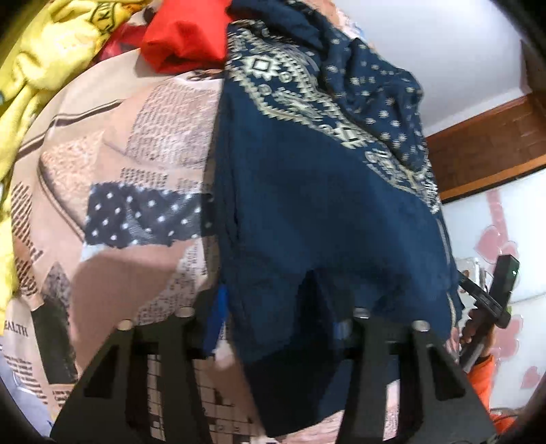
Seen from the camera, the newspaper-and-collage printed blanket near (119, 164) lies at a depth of ten centimetres.
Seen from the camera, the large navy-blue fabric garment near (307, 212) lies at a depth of thirteen centimetres.
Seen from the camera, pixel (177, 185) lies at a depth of thirteen centimetres.
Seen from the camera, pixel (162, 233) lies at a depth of twelve centimetres.
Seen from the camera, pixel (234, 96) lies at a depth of fourteen centimetres.
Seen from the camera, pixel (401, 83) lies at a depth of eighteen centimetres.
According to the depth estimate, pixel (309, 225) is thirteen centimetres from the camera.
